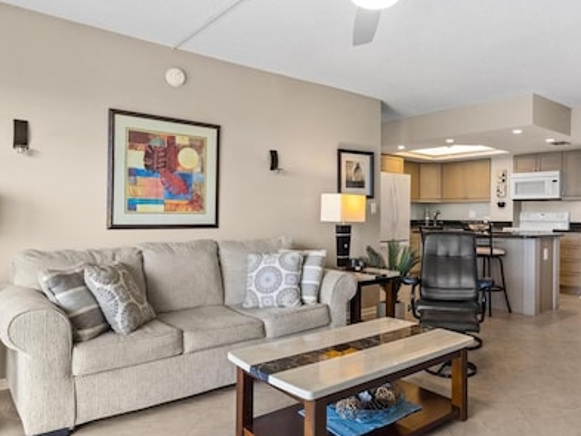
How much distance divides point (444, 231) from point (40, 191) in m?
3.14

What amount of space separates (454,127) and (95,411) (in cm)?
460

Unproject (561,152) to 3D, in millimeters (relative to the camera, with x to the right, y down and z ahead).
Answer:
(3954, -950, 6412)

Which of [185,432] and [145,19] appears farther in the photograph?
[145,19]

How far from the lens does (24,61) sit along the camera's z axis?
122 inches

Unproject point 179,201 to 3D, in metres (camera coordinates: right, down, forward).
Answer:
(-0.86, -0.13, 3.72)

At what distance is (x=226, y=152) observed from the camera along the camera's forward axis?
157 inches

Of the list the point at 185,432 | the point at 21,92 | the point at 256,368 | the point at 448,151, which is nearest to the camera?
the point at 256,368

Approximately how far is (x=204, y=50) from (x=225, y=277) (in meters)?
1.80

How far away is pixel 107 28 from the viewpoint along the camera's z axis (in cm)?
336

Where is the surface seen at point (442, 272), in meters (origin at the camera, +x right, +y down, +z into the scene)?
(1.34, 0.48, 3.93)

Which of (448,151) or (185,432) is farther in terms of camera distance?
(448,151)

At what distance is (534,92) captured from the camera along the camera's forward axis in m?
4.54

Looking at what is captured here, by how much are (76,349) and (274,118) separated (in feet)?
8.49

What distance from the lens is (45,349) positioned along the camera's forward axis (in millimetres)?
2350

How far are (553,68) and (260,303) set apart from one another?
125 inches

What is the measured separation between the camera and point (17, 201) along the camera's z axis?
310 cm

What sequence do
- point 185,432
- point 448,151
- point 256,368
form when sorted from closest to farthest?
point 256,368 → point 185,432 → point 448,151

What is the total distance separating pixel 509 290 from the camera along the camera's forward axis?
5.16 metres

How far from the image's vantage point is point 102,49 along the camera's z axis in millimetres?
3380

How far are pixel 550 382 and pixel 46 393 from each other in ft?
9.91

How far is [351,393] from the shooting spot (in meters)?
1.93

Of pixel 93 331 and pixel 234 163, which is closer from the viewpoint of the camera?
pixel 93 331
